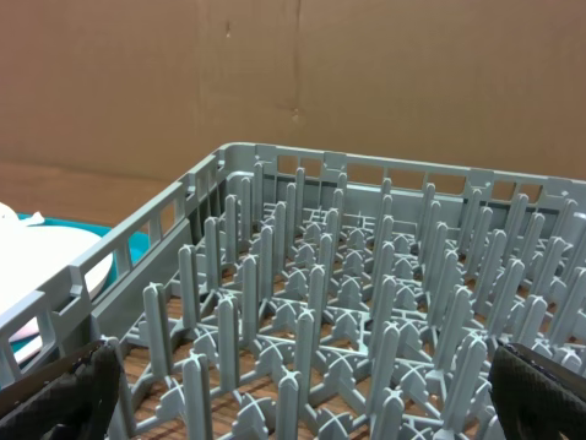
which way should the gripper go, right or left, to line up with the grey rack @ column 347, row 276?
right
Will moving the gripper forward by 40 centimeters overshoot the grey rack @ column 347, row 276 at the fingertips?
yes
